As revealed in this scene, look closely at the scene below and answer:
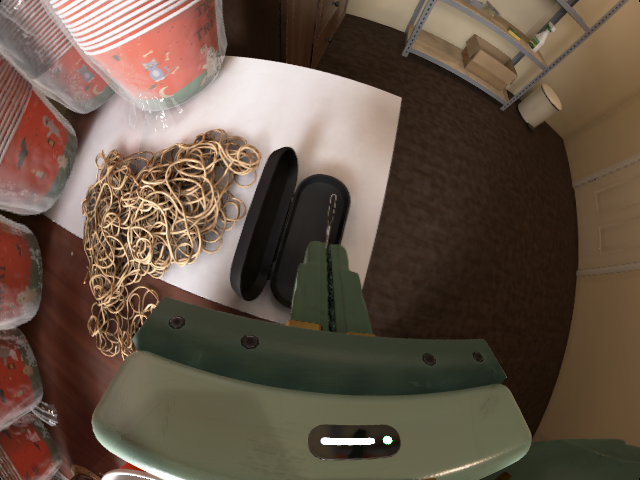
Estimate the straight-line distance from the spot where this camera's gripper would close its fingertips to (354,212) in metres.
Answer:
0.112

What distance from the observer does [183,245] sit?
0.212 metres

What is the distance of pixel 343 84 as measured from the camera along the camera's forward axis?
0.280 meters

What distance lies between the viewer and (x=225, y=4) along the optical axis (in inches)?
15.03

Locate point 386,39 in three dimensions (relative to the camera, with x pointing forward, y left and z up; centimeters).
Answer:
(125.7, -47.7, 143.9)

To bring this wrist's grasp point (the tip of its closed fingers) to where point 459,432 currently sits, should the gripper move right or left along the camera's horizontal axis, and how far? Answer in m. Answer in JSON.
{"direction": "right", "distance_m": 0.029}

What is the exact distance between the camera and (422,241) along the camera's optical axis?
1027 millimetres

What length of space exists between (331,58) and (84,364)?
5.377ft

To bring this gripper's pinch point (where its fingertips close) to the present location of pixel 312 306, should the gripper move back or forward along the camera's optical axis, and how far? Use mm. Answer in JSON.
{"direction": "back", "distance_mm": 61}

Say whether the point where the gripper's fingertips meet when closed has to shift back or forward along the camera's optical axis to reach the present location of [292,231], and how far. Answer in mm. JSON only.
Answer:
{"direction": "forward", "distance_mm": 84}

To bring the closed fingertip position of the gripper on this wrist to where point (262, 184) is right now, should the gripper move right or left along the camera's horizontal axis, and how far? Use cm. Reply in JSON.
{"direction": "left", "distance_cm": 4.7}

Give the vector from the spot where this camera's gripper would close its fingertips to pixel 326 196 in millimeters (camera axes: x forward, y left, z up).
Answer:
(96, -4, 56)

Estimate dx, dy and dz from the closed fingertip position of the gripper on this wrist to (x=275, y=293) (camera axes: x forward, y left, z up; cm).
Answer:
(6.4, 4.4, -3.9)

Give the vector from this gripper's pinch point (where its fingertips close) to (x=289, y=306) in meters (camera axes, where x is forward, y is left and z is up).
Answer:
(0.062, 0.031, -0.050)

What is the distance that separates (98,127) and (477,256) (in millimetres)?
1443

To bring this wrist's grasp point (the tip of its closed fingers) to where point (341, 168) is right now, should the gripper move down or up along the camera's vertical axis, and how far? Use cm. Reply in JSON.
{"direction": "up", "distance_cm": 9.0}

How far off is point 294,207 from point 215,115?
6.45 inches

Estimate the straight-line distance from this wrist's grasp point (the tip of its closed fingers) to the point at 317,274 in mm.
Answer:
41

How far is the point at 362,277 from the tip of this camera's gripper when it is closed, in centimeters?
10.2

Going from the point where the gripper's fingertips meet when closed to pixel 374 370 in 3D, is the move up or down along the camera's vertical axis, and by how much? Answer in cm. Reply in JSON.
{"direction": "down", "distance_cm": 2.3}
